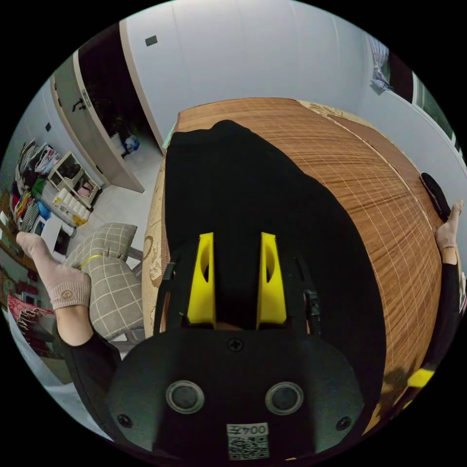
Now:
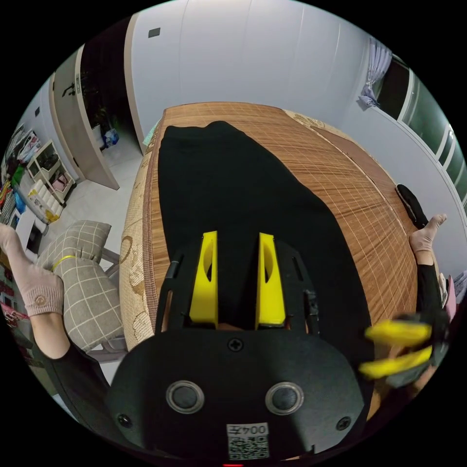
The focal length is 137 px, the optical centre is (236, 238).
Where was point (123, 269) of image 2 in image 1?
[145, 266]
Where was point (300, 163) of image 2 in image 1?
[317, 154]
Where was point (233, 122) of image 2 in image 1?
[244, 119]
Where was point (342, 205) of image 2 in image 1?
[363, 197]
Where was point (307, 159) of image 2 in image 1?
[324, 150]
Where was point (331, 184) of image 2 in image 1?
[350, 175]
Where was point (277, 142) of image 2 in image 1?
[291, 135]
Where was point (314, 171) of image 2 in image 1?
[332, 162]
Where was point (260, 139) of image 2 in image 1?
[274, 133]
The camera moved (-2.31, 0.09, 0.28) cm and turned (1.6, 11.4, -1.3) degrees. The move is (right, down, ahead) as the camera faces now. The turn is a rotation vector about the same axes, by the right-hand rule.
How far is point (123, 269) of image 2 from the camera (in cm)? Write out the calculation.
Match in image 1: (145, 266)
Lens distortion: too large to triangulate
Depth by eye ≈ 16.6 cm
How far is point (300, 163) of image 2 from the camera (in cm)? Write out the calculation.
Match in image 1: (317, 154)
Lens distortion: too large to triangulate
Depth by eye ≈ 34.1 cm
